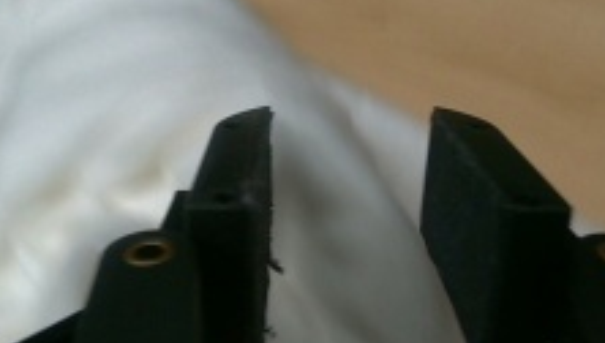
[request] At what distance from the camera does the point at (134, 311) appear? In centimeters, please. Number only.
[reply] 6.2
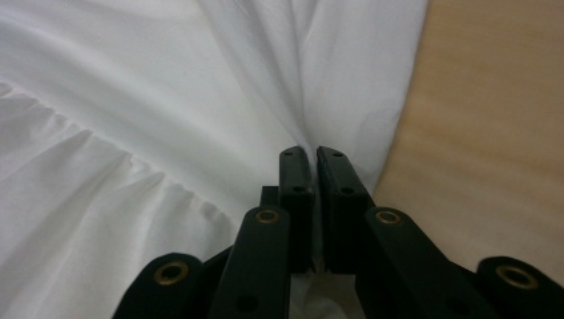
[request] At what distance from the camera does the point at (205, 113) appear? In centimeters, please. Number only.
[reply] 17.0
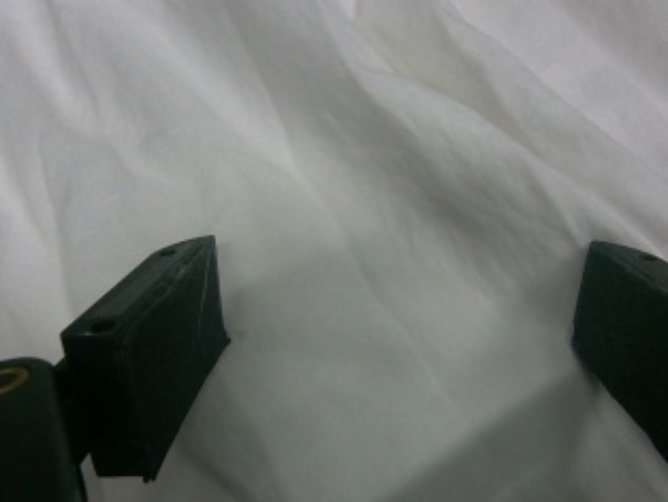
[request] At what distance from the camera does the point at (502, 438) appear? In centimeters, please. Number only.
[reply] 10.3
